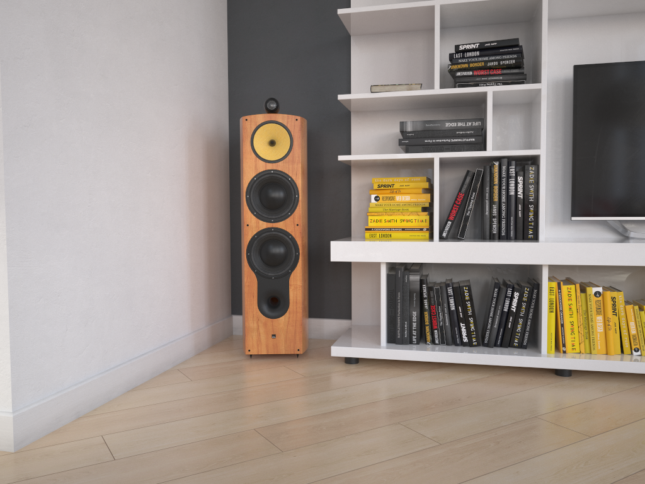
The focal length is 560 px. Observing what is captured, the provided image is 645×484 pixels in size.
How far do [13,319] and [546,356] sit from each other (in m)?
1.75

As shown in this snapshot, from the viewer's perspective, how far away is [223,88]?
2.73 m

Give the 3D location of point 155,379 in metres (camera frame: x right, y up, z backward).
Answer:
(-0.62, -0.51, -2.06)

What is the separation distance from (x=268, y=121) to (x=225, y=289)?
35.8 inches

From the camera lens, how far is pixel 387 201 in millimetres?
2382

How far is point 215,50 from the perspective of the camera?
263cm

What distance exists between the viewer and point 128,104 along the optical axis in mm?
1947

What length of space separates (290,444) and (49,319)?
0.76 m

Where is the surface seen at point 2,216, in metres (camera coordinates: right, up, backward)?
(-0.82, 0.07, -1.42)

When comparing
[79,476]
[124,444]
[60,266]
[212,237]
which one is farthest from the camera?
[212,237]

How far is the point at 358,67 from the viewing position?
2.60 metres

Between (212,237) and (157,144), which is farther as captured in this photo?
(212,237)

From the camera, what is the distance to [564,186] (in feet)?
7.92

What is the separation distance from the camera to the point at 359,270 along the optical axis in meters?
2.64

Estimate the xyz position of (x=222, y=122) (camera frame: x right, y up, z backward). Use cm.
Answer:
(-49, 58, -272)

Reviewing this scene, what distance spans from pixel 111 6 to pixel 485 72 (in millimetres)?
1406

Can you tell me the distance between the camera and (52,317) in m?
1.59

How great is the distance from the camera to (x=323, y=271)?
2.71m

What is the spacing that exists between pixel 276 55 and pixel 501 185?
126cm

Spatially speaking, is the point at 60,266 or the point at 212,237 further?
the point at 212,237

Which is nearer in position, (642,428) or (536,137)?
(642,428)

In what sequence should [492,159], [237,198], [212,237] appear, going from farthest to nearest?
1. [237,198]
2. [212,237]
3. [492,159]

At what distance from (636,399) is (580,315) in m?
0.37
